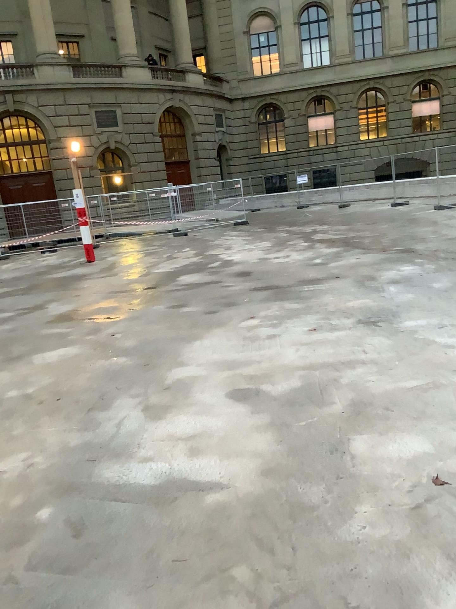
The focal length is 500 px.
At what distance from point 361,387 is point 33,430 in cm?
226

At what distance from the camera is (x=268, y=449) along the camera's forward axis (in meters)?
2.84

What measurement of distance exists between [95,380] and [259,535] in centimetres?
236

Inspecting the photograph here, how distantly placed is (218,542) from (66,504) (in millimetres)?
884

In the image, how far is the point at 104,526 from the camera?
2.39m

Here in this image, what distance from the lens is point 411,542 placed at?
2037 millimetres

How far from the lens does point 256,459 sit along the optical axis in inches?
109

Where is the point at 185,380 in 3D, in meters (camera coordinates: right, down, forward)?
(-0.33, 0.65, 3.96)

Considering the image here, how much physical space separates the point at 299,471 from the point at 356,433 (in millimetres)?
465

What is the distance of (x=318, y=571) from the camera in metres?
1.96

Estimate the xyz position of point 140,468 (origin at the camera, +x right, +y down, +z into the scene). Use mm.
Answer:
(-487, 956, 2824)

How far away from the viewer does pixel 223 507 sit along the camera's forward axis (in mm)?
2416

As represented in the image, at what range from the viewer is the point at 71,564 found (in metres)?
2.17

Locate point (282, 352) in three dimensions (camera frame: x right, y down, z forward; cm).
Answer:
(48, 47, 434)

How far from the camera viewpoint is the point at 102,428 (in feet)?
11.0

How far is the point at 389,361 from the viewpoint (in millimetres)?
3816

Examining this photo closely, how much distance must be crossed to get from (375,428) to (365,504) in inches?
26.1
